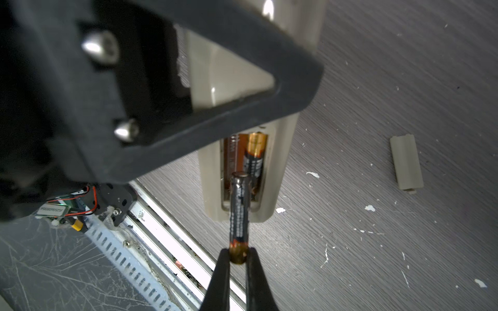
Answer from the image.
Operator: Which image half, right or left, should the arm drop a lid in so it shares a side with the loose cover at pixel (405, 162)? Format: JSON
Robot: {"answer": "right"}
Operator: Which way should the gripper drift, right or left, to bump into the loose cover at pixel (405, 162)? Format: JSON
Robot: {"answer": "right"}
